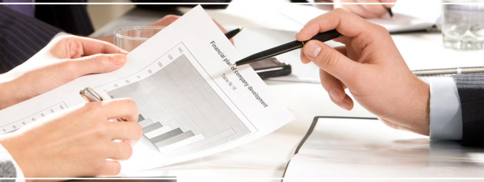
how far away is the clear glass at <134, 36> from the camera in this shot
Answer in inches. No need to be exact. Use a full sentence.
The clear glass at <134, 36> lies at roughly 46in from the camera.
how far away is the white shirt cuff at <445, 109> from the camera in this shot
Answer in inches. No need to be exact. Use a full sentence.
The white shirt cuff at <445, 109> lies at roughly 42in from the camera.
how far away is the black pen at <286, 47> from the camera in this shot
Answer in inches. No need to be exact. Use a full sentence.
The black pen at <286, 47> lies at roughly 40in from the camera.
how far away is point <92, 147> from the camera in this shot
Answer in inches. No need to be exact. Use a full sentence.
Point <92, 147> lies at roughly 36in from the camera.
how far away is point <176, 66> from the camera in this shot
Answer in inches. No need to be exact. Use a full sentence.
Point <176, 66> lies at roughly 39in from the camera.
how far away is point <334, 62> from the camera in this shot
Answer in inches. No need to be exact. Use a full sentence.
Point <334, 62> lies at roughly 40in from the camera.
